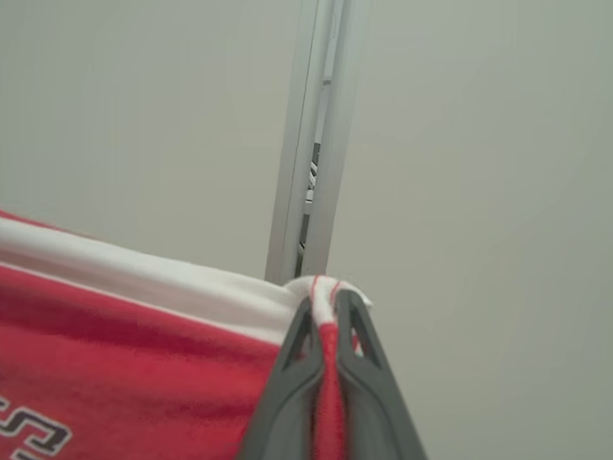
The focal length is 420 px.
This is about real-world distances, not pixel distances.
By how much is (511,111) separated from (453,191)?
0.326ft

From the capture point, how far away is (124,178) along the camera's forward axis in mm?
579

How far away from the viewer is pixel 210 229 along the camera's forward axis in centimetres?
55.2

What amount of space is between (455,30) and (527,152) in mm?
148

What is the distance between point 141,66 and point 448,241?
0.441m

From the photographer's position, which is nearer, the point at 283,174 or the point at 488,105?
the point at 488,105

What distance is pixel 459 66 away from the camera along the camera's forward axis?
44.9 centimetres

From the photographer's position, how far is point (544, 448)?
44.8 cm

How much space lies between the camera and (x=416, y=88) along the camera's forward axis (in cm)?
46.4

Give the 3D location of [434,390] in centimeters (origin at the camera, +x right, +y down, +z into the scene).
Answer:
(15.6, 19.5, 48.3)

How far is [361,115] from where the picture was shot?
0.484 m

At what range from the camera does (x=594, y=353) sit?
429 millimetres

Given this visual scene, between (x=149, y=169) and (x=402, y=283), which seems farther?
(x=149, y=169)

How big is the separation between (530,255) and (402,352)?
184mm

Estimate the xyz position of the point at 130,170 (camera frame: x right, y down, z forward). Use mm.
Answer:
(-236, -78, 576)

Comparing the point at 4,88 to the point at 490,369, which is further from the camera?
the point at 4,88

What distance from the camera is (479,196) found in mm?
455

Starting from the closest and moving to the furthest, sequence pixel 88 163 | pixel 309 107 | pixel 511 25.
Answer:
1. pixel 511 25
2. pixel 309 107
3. pixel 88 163

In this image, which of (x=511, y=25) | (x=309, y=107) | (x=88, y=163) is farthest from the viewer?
(x=88, y=163)

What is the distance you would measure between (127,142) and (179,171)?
0.084 meters

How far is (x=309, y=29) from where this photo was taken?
49.6cm

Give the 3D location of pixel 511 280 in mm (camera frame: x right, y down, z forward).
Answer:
(229, 56, 452)

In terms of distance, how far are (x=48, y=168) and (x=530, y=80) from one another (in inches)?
24.64
